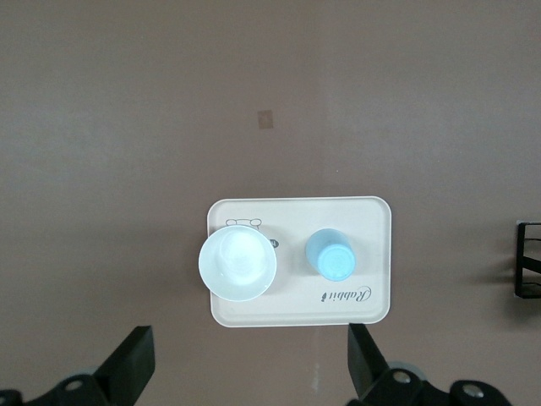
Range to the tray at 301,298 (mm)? Maybe 564 mm.
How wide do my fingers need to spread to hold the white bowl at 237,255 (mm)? 119 mm, roughly.
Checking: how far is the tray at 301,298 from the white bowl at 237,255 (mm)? Approximately 133 mm.
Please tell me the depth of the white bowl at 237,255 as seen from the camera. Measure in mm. Estimated at 540 mm.
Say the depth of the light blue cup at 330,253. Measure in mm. The depth is 471 mm.
